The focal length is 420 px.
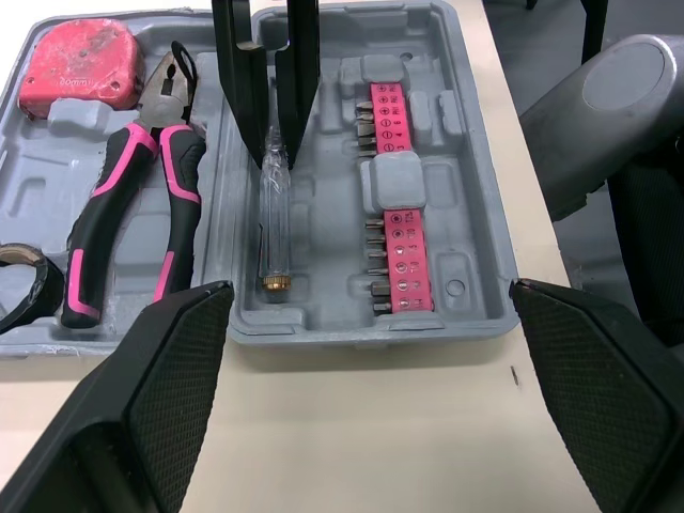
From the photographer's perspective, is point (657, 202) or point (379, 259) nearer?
point (379, 259)

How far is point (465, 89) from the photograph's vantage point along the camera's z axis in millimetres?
208

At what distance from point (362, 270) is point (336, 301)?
0.017 metres

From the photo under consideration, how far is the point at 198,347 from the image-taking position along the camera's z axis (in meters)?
0.078

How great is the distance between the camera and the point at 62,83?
222 mm

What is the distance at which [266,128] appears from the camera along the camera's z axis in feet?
0.597

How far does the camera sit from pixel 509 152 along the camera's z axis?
0.204 m

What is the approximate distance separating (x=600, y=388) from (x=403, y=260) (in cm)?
10.5

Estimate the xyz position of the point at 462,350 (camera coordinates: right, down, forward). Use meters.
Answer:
(0.046, 0.038, 0.165)

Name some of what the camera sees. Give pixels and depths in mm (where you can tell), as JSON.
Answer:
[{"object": "clear screwdriver", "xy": [269, 224]}, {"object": "open tool case", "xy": [470, 290], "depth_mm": 171}, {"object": "table", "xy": [353, 429], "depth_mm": 159}]

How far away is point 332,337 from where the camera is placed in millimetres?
152

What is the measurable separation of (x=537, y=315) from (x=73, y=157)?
0.226m

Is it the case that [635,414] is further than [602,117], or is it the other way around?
[602,117]

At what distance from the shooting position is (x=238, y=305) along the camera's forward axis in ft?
0.541

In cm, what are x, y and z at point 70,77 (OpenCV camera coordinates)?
(-14.7, -9.4, 22.4)

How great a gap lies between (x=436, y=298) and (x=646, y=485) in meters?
0.111

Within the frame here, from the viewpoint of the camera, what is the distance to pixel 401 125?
200 mm

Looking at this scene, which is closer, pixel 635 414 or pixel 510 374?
pixel 635 414
